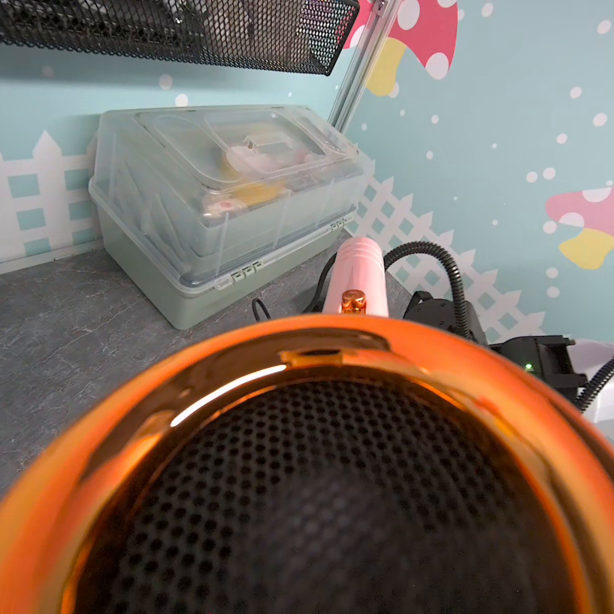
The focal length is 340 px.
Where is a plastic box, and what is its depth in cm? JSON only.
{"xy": [225, 190], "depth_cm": 40.0}
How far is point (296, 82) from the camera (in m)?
0.67
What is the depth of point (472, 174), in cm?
69.4
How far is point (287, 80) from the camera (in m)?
0.65
